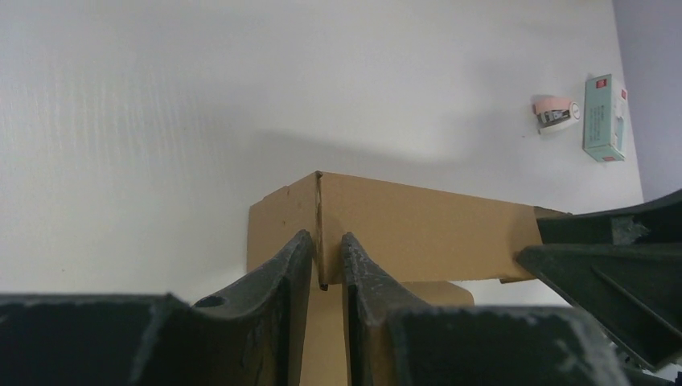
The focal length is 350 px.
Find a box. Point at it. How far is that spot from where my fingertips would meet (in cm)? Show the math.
Where the fingertips would meet: at (325, 236), depth ~ 14.9 cm
Box: at (607, 117), depth ~ 46.8 cm
Ahead = object depth - fingertip depth = 46.8 - 14.9 = 31.9 cm
Right of the fingertips ~ 37.2 cm
Down from the fingertips ~ -12.4 cm
Straight-line distance = sqrt(ahead**2 + right**2 + down**2) = sqrt(31.9**2 + 37.2**2 + (-12.4)**2) = 50.5 cm
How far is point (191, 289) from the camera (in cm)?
20.5
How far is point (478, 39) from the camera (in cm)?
37.6
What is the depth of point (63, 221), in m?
0.176
